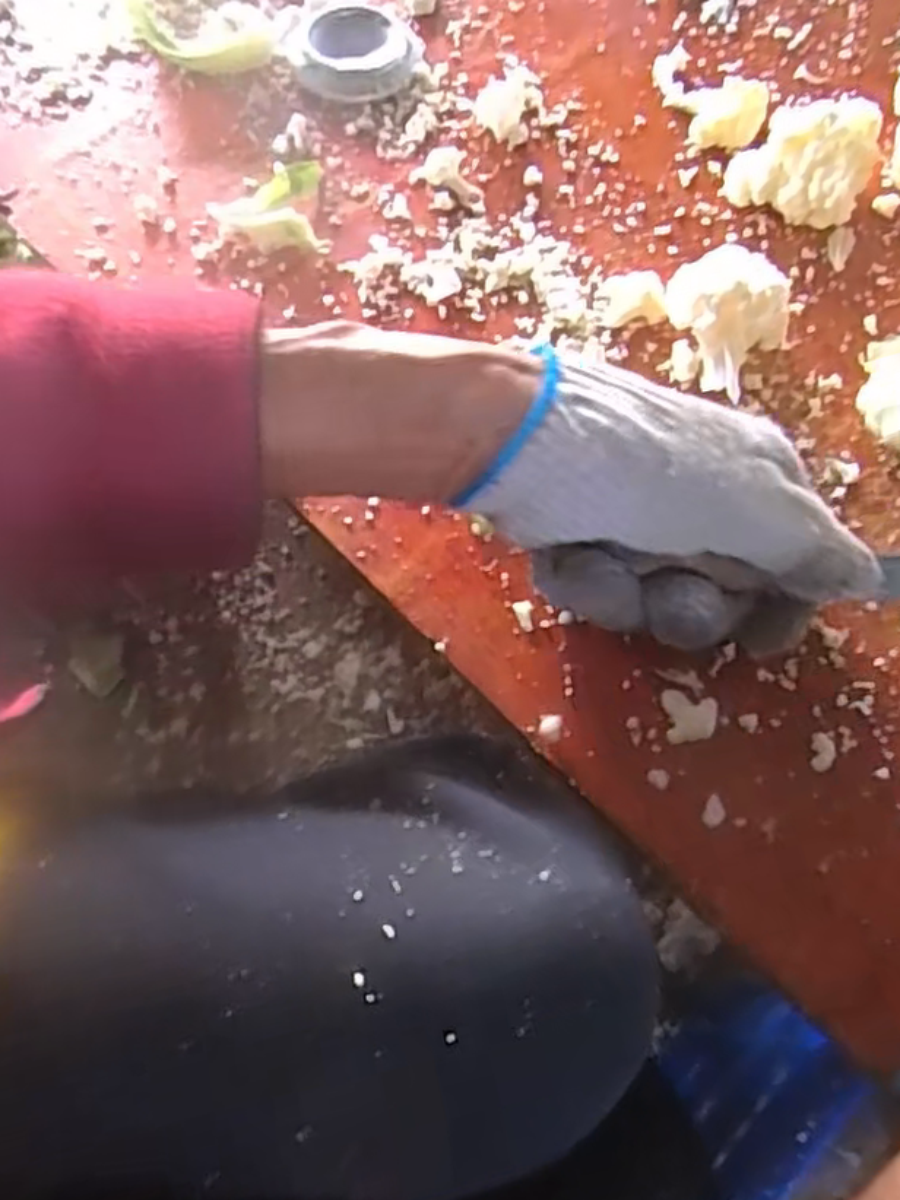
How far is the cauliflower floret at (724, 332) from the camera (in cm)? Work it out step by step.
Endpoints: (734, 245), (734, 404)
Actual size ≈ 6.3 cm
Apparent size = 404 - 245 = 159 px
Focal length ≈ 940 px
Distance from the camera = focal length * actual size / apparent size = 940 * 6.3 / 159 = 37.2 cm
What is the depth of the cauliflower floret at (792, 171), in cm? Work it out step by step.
Endpoints: (729, 162), (877, 162)
Actual size ≈ 6.4 cm
Apparent size = 877 - 729 = 148 px
Distance from the camera = focal length * actual size / apparent size = 940 * 6.4 / 148 = 40.6 cm
